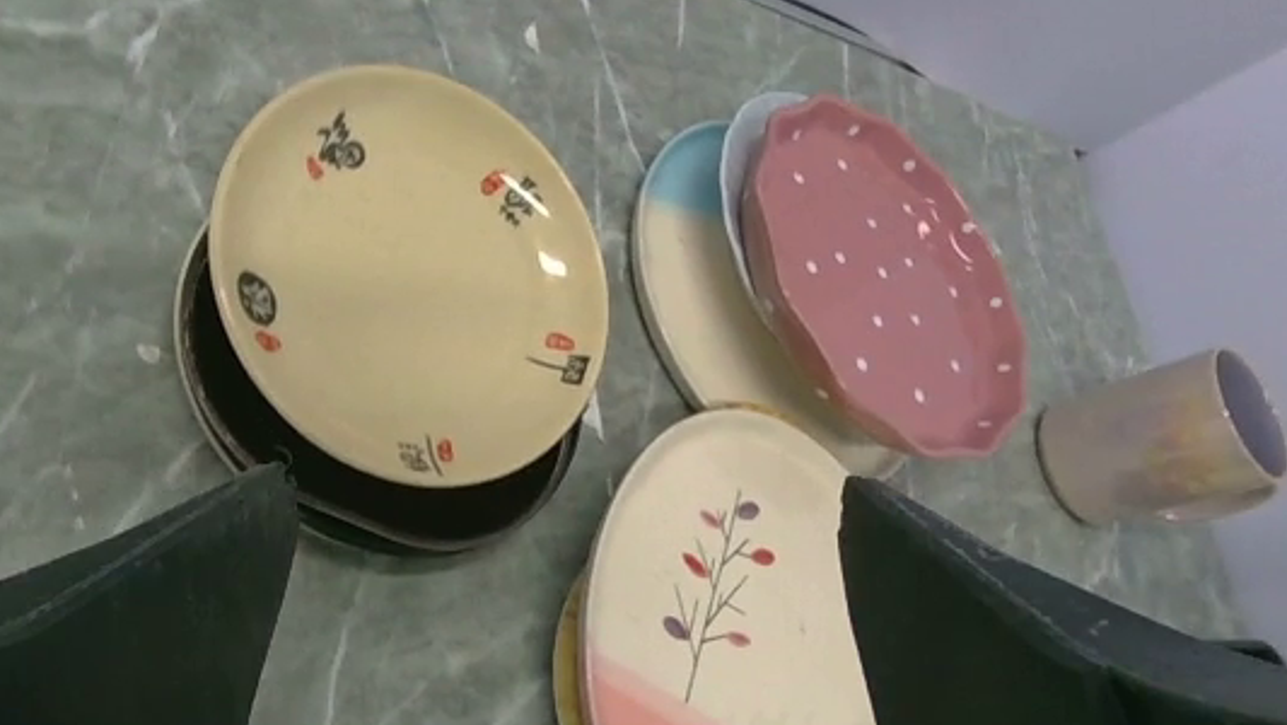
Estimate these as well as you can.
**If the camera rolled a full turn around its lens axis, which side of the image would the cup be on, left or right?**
right

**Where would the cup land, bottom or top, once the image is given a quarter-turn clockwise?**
bottom

